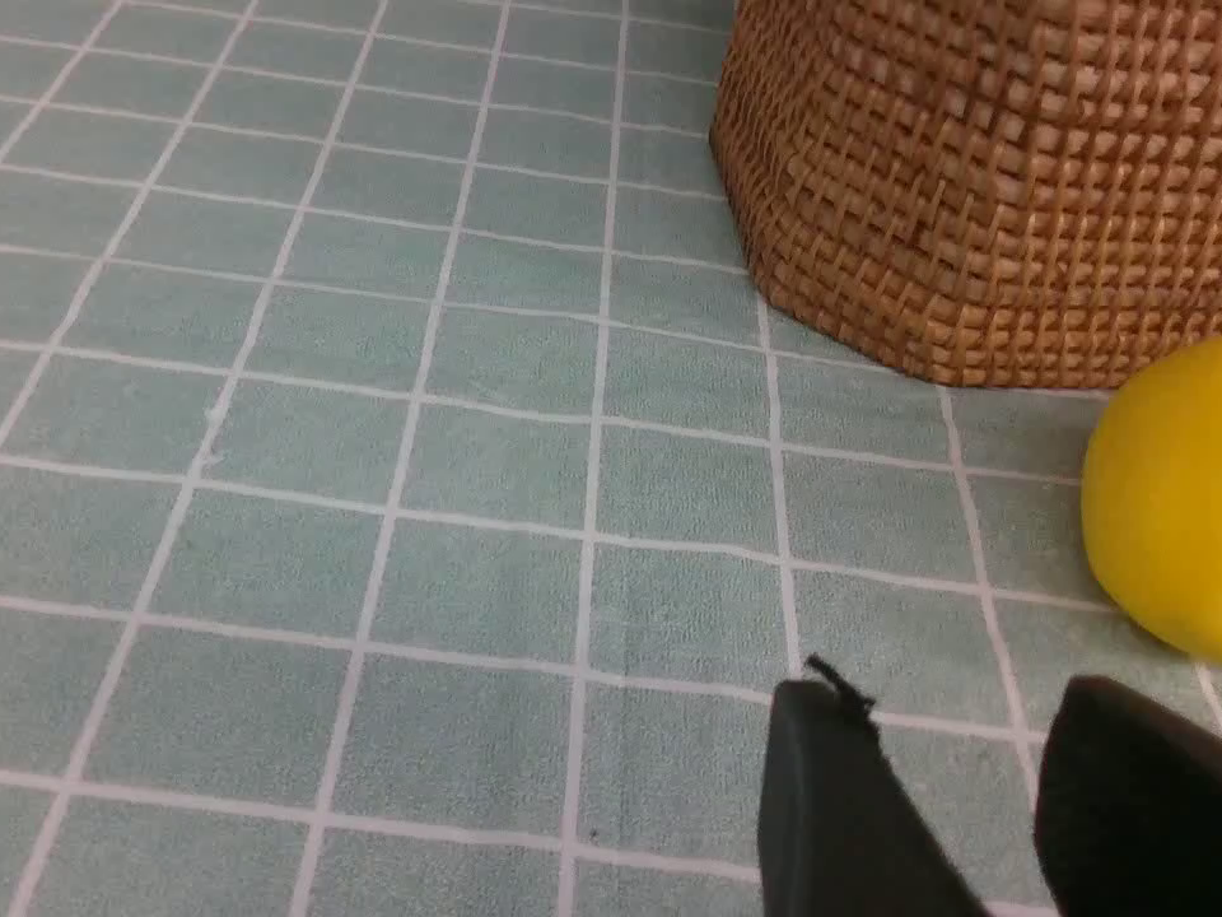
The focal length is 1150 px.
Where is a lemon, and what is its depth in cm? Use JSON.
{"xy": [1195, 479], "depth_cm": 24.0}
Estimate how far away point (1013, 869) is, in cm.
22.7
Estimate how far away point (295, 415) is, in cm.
29.3
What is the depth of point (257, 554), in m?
0.261
